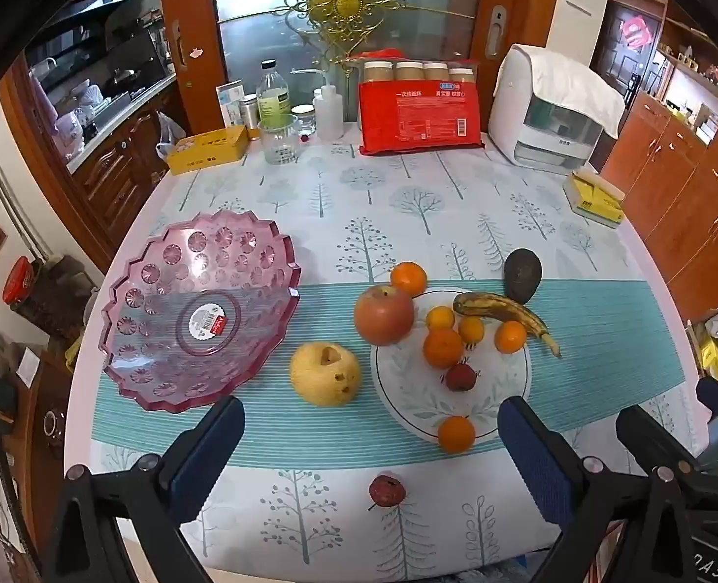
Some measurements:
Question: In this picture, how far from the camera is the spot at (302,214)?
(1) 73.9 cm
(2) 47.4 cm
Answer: 2

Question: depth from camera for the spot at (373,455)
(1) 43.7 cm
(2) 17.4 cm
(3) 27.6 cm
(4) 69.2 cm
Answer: 3

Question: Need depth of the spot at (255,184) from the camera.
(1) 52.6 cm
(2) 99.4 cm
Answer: 1

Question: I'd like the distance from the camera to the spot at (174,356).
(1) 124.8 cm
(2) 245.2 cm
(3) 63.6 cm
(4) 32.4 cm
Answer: 4

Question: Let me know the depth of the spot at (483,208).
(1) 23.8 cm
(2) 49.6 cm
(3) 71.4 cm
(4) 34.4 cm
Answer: 2

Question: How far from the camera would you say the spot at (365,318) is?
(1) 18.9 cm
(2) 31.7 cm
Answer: 2

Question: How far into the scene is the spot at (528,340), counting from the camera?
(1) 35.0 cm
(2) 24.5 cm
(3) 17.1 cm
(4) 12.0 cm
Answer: 1

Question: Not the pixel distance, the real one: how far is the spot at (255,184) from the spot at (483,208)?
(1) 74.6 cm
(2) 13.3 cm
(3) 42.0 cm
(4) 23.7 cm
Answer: 3

